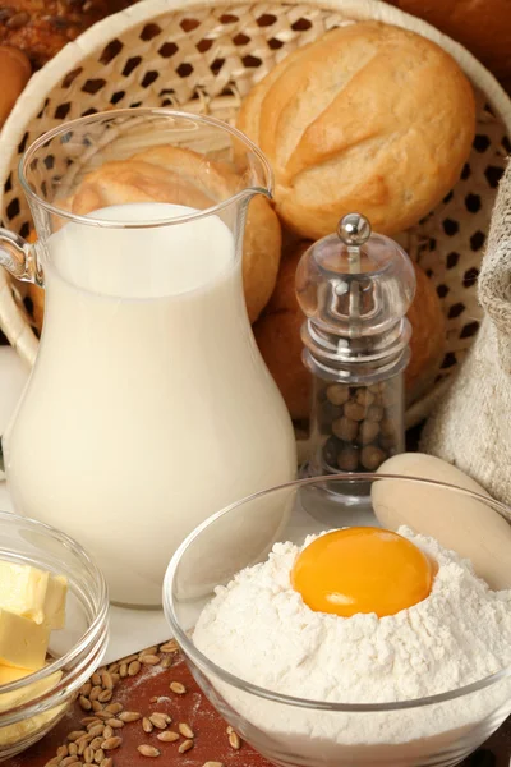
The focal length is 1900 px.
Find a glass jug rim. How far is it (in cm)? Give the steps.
Pixel: (151, 223)
Edge pixels: (18, 171), (271, 169)
Apparent size = √((271 − 18)² + (171 − 169)²) = 253 px
Real size ≈ 9.4 cm
Depth = focal length × real size ÷ apparent size = 1900 × 9.4 ÷ 253 = 70.6 cm
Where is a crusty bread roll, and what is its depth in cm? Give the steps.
Pixel: (363, 127)
Edge pixels: (268, 157), (470, 93)
Apparent size = √((470 − 268)² + (157 − 93)²) = 212 px
Real size ≈ 8.7 cm
Depth = focal length × real size ÷ apparent size = 1900 × 8.7 ÷ 212 = 78.0 cm
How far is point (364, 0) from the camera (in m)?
0.812
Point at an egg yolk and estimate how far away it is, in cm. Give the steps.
Pixel: (362, 573)
Edge pixels: (291, 573), (434, 572)
Apparent size = √((434 − 291)² + (573 − 572)²) = 143 px
Real size ≈ 5.0 cm
Depth = focal length × real size ÷ apparent size = 1900 × 5.0 ÷ 143 = 66.4 cm
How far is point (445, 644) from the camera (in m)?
0.643
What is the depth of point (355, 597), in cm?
65.6
